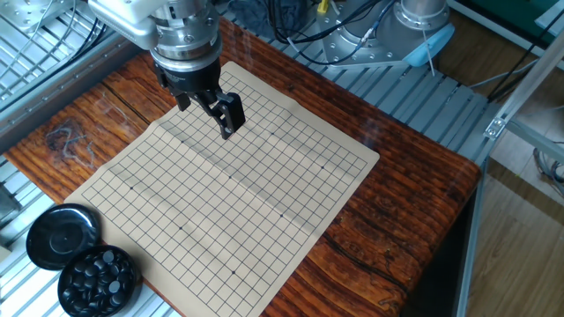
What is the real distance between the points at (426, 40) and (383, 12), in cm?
11.8
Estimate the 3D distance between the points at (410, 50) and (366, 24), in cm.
12.9
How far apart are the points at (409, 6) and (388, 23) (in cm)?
8.8
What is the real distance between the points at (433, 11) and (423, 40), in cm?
7.2
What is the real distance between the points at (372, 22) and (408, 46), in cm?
10.5
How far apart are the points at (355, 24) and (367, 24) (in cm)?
4.0
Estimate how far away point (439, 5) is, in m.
0.784
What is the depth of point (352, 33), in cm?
99.9
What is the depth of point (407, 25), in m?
0.838
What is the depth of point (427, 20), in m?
0.817
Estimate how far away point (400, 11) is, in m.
0.840
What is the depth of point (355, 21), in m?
0.964
